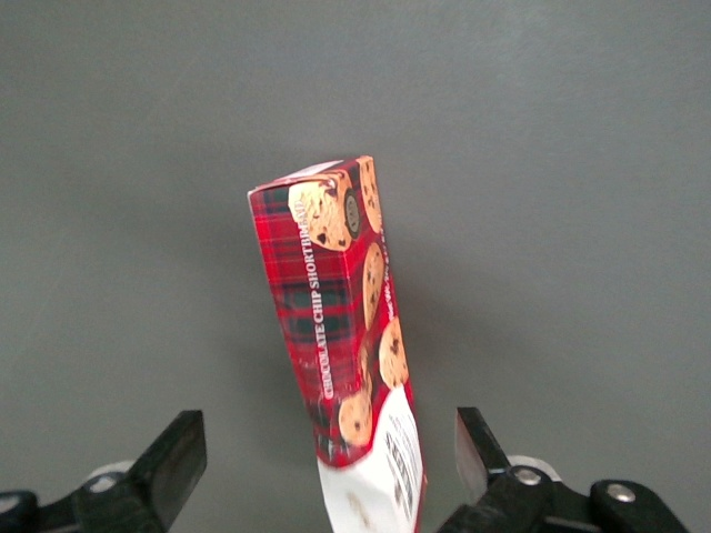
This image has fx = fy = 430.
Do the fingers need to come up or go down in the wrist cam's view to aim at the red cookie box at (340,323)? up
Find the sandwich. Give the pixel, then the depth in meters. No sandwich in this image
